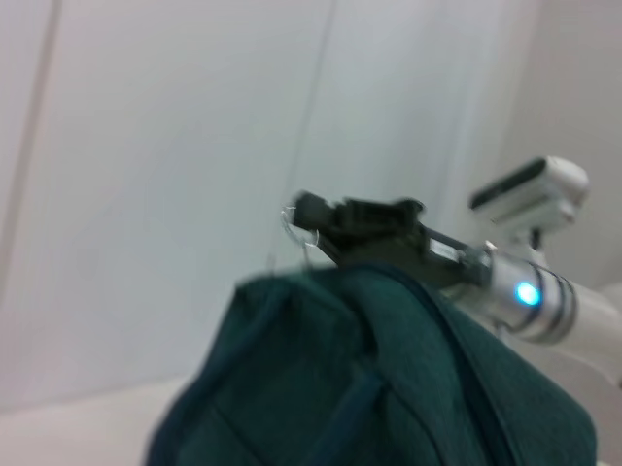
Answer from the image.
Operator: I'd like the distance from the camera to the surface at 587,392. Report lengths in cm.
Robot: 139.8
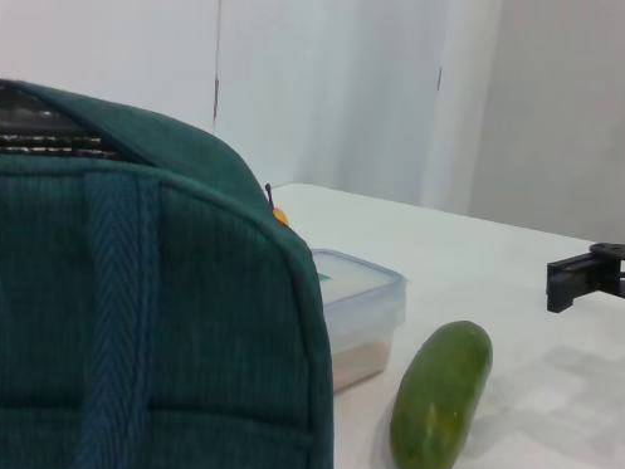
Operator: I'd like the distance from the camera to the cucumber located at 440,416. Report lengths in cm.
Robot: 40.7
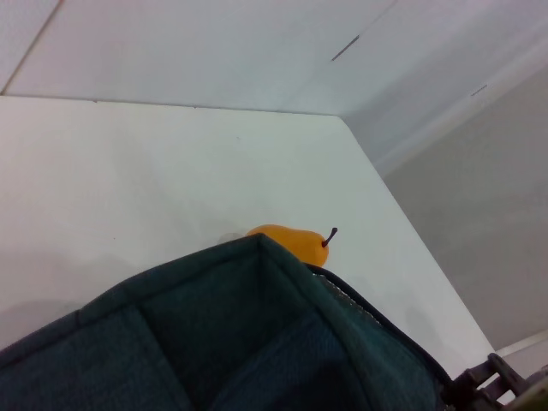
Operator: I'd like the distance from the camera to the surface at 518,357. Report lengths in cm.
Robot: 143.6
